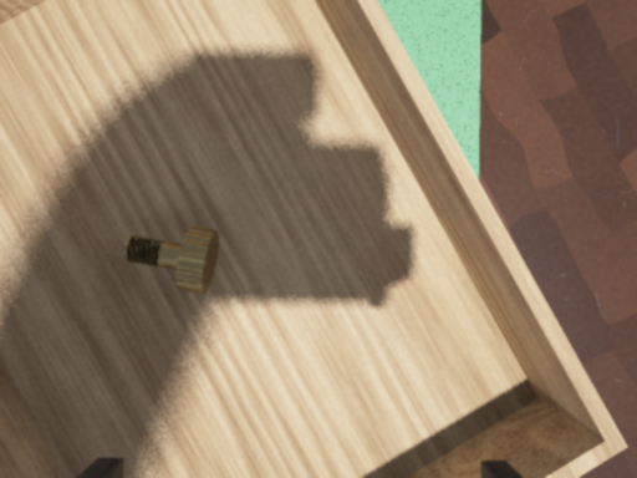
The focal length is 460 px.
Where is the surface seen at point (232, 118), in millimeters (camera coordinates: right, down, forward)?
(-41, -57, 215)

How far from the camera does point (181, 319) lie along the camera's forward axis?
212 mm

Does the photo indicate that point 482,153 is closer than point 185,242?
No

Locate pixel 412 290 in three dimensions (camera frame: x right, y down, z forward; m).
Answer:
(0.045, 0.025, 0.217)

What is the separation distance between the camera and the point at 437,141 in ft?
0.56

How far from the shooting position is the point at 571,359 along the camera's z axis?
0.562ft

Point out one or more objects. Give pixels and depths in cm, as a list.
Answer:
- bolt (187,257): 18.4 cm
- bin (314,271): 21.5 cm

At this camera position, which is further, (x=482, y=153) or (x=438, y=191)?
(x=482, y=153)

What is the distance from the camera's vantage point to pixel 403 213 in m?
0.22

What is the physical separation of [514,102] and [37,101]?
227 millimetres

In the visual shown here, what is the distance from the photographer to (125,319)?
0.21 metres

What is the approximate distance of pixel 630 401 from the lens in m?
0.23

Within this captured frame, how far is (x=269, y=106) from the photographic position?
216 millimetres

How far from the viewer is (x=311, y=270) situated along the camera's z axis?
0.21m

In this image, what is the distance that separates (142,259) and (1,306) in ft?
0.24

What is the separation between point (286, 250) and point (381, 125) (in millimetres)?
75

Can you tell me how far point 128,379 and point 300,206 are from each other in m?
0.11
